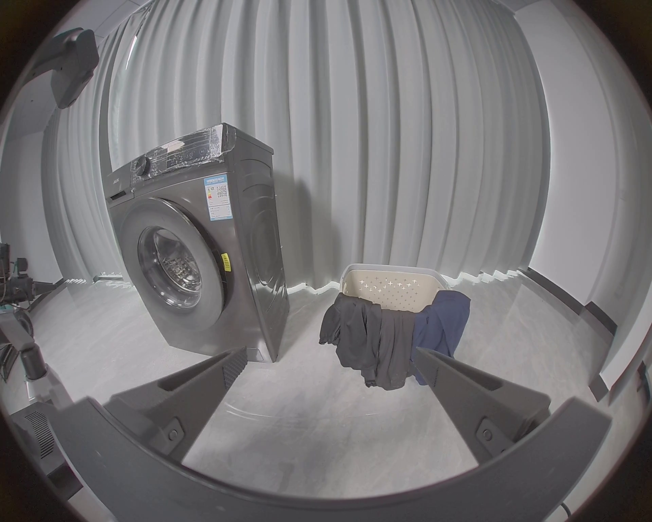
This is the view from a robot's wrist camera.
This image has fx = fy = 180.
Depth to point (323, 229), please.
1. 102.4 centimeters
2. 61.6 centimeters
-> 1
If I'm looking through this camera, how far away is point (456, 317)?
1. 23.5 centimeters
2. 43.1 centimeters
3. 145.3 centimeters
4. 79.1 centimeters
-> 2
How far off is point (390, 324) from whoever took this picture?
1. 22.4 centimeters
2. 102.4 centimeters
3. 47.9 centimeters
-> 3
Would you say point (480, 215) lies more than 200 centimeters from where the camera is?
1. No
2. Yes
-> 1
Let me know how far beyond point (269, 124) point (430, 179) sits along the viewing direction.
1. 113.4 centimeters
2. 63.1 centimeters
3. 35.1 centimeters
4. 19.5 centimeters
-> 4
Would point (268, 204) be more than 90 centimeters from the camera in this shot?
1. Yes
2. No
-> 2
